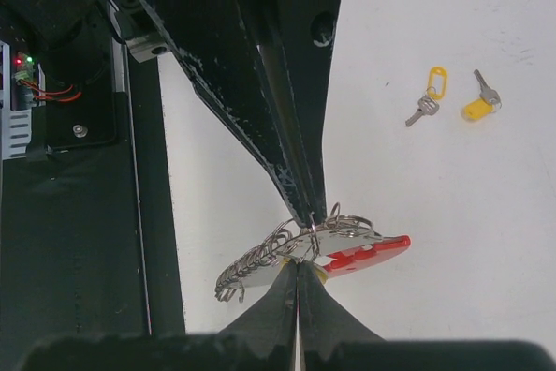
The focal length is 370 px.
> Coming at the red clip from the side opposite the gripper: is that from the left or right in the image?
right
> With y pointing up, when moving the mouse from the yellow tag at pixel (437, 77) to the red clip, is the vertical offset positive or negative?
negative
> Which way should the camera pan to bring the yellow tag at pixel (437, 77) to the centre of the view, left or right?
right
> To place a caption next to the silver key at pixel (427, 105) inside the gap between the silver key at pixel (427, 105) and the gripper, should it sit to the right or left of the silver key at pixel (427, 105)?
left
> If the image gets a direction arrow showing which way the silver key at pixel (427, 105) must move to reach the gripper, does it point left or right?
left
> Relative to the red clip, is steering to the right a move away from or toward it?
toward
